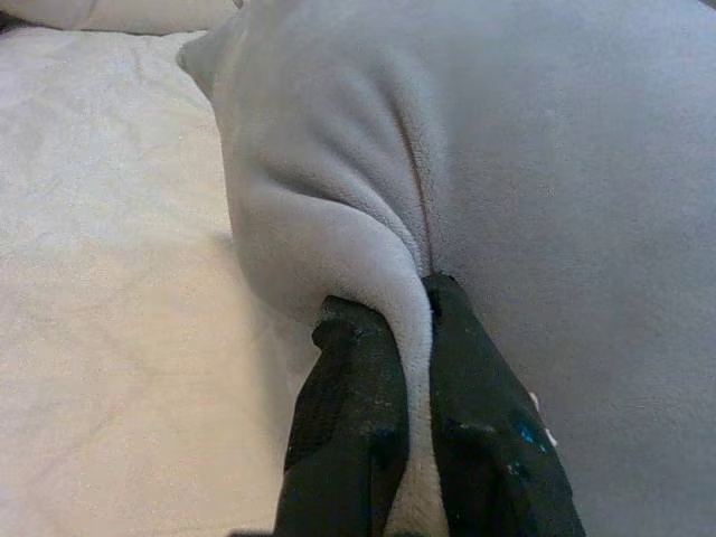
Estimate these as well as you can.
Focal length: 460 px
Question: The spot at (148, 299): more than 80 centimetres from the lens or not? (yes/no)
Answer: No.

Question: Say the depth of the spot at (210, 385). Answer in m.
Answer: 0.32 metres.

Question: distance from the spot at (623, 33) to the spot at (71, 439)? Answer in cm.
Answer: 33 centimetres.

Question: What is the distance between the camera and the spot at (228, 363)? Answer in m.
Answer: 0.33 metres.

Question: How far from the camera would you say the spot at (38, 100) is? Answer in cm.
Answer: 63 centimetres.

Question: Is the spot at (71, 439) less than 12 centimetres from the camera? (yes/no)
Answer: No.

